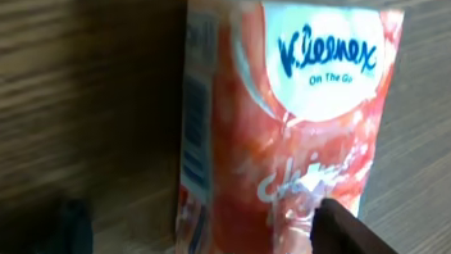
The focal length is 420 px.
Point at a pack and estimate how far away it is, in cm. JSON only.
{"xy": [287, 164], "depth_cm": 9.2}
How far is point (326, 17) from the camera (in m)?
0.09
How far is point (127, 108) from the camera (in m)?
0.10
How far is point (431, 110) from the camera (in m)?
0.18
